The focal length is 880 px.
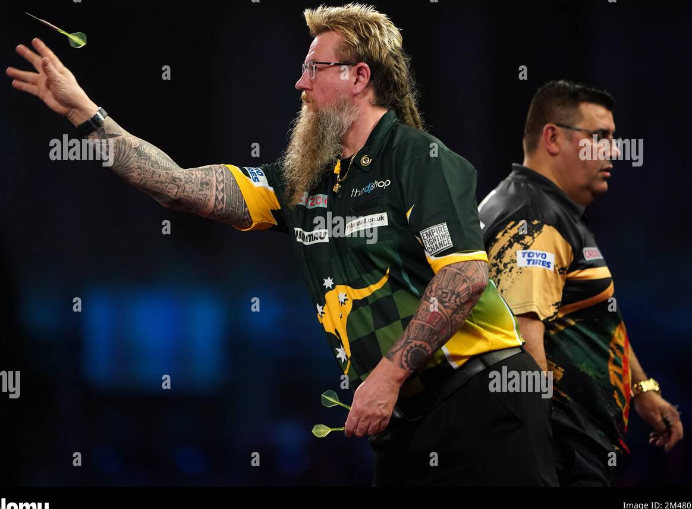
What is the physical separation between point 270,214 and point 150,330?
80.5 inches

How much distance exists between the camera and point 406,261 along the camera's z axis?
2.26 m

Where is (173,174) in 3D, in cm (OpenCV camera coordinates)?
(-47, -22, 242)

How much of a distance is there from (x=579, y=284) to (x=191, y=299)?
7.25ft

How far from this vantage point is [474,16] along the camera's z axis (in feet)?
15.0

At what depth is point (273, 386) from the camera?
4448mm

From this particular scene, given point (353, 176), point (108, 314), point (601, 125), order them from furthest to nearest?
point (108, 314) > point (601, 125) > point (353, 176)

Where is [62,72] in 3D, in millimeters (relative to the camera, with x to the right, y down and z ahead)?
(-752, -482, 2340)

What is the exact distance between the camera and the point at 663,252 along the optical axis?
4.60 metres

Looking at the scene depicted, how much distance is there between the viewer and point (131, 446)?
440cm

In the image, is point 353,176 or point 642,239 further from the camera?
point 642,239

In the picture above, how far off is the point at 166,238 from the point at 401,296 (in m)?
2.55

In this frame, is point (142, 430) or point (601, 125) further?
point (142, 430)

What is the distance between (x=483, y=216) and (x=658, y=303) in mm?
1971

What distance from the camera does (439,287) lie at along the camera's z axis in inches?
83.0

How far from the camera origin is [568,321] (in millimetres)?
2938

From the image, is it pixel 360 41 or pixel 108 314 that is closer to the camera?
pixel 360 41

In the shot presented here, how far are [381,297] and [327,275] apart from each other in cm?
17

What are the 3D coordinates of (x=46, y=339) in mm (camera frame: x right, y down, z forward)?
(-1468, 418, 4315)

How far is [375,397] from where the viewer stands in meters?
2.08

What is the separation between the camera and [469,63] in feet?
15.2

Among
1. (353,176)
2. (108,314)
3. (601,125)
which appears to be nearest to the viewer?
(353,176)
